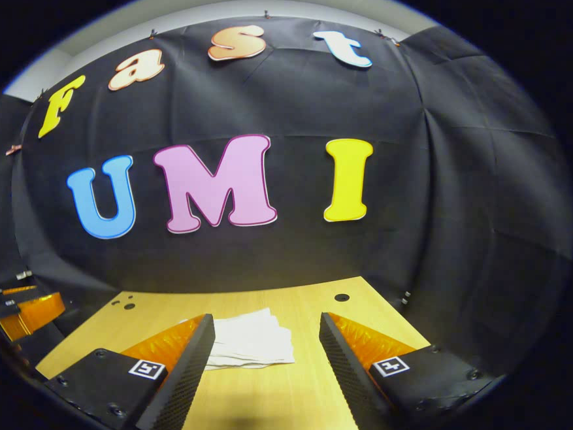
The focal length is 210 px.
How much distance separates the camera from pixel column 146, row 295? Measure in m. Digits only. 0.717
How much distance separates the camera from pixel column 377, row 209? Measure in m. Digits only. 0.737
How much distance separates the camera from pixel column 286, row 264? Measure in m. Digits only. 0.747
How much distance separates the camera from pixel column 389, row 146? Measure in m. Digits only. 0.675
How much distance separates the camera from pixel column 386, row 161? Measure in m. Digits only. 0.690
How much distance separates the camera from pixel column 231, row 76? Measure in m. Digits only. 0.517
